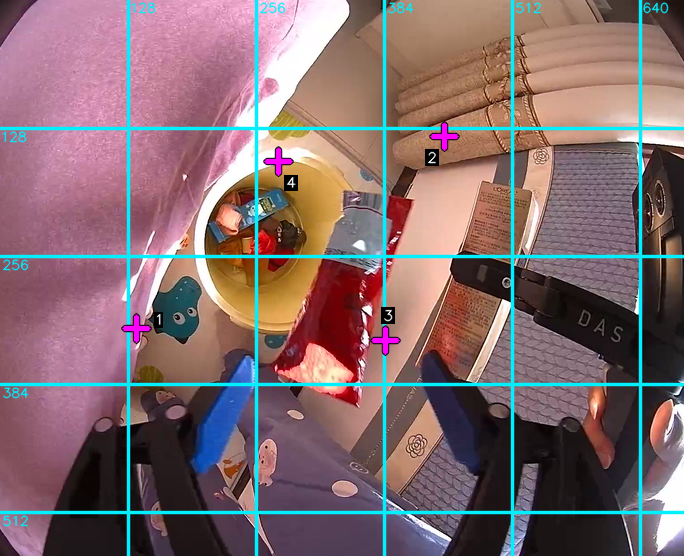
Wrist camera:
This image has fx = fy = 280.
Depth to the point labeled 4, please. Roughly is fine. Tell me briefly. Looks like 385 mm.
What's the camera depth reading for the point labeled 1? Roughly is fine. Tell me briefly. About 212 mm from the camera.
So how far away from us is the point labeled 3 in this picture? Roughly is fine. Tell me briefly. Around 557 mm.
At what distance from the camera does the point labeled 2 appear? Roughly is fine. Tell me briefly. Maybe 573 mm.
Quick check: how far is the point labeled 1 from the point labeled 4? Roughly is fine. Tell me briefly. Somewhere around 302 mm.
